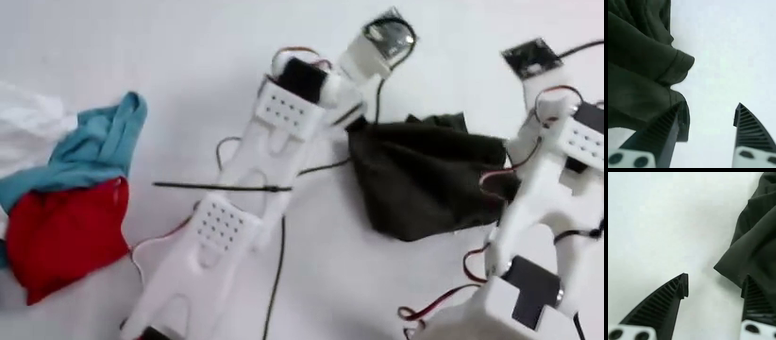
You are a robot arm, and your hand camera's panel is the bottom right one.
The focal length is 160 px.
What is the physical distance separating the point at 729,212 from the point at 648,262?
0.396 ft

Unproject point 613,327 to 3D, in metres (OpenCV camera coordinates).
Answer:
(-0.036, 0.033, 0.074)

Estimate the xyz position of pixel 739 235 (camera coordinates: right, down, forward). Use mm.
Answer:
(53, -23, 177)

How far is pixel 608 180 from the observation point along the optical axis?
0.745ft

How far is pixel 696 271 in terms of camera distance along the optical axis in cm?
19.4

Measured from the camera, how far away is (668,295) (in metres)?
0.10

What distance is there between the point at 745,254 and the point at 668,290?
0.288ft

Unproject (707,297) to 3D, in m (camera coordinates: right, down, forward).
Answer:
(0.018, 0.051, 0.191)

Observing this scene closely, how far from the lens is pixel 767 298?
95mm

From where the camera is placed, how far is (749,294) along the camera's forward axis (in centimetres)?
10.1

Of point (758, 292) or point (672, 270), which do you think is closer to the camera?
point (758, 292)

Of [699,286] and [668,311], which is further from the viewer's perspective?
[699,286]

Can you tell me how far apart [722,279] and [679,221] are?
0.295ft

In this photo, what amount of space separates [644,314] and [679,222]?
0.448 ft

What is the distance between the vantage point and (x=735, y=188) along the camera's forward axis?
186mm

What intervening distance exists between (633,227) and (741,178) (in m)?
0.15

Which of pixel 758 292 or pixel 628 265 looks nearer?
pixel 758 292

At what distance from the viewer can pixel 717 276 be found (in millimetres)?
189

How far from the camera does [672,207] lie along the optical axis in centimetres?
20.4

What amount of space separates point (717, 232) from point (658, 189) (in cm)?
9.8

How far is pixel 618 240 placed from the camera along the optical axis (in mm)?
222
